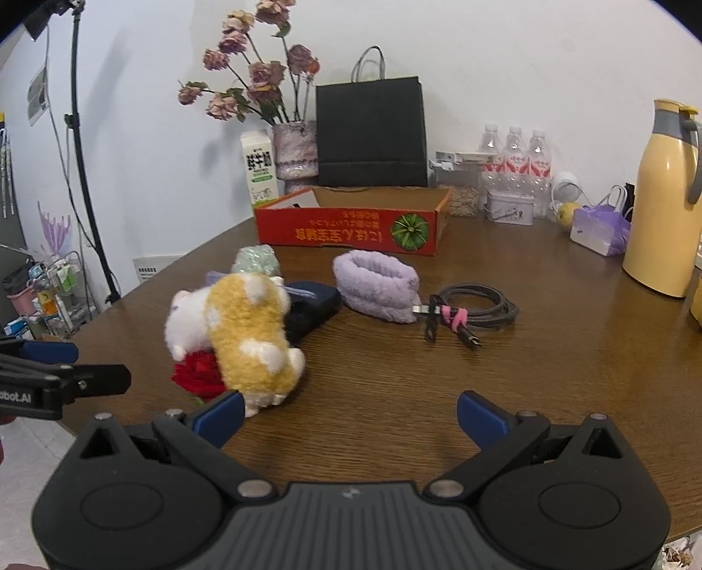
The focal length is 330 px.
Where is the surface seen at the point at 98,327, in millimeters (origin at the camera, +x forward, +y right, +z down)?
(372, -374, 17)

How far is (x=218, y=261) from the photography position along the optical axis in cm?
54.4

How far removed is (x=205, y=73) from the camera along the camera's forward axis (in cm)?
73.1

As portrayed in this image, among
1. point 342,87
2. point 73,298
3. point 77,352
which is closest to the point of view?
point 77,352

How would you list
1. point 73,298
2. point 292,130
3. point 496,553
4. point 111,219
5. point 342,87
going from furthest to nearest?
1. point 73,298
2. point 111,219
3. point 292,130
4. point 342,87
5. point 496,553

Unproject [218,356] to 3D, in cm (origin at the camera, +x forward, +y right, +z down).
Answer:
(22.5, -9.9, 3.0)

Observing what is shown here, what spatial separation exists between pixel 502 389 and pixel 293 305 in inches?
8.09

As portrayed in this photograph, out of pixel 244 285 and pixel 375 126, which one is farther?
pixel 375 126

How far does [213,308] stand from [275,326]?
0.05 metres

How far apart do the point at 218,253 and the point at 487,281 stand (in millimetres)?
477

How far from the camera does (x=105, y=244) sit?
1208 millimetres

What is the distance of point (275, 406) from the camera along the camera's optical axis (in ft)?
0.79

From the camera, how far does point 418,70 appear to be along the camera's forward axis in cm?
62.5

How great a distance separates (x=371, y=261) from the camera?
0.34 metres

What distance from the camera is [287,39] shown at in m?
0.64

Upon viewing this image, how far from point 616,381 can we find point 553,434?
0.754ft

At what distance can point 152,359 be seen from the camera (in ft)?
0.98

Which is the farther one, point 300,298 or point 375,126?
point 375,126

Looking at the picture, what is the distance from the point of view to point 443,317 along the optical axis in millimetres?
309

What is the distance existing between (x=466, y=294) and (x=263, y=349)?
0.831 feet

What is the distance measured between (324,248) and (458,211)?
0.34 metres

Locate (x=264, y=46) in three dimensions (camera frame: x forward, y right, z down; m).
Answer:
(0.662, -0.251, -0.764)

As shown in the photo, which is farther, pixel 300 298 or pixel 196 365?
pixel 300 298
